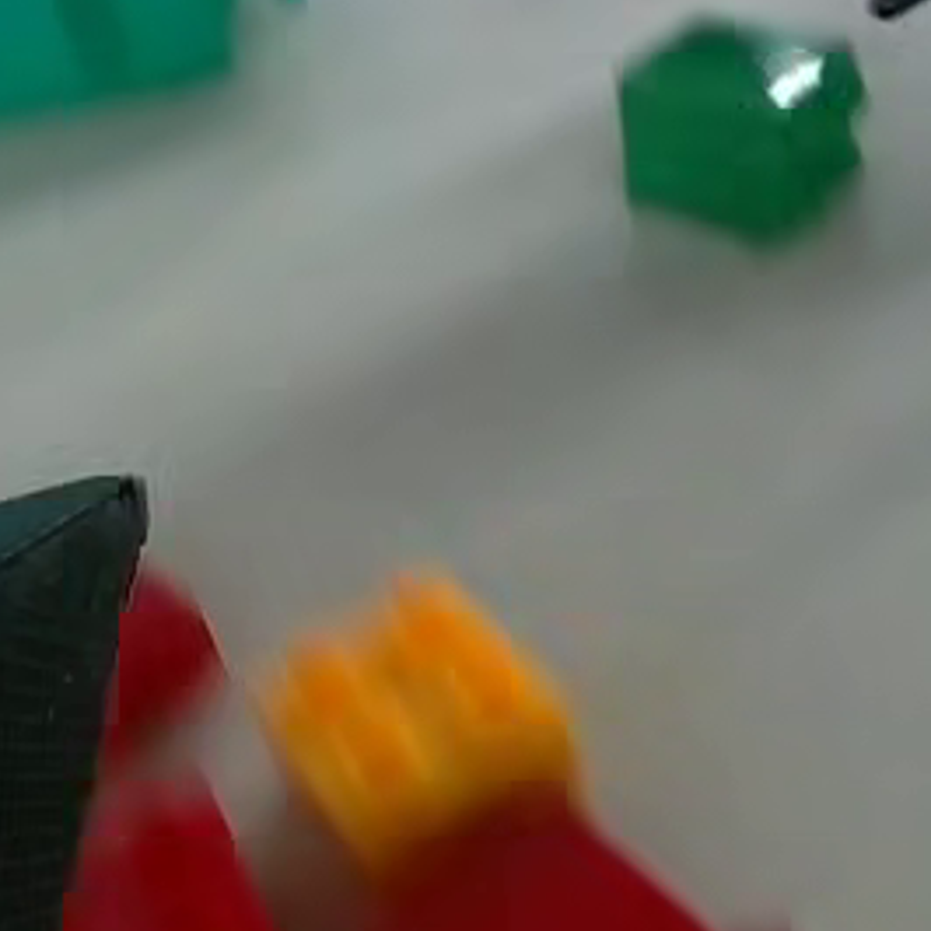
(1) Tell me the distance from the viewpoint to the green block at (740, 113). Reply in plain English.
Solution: Roughly 11.8 in.
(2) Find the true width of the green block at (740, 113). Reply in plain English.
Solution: roughly 2.2 in
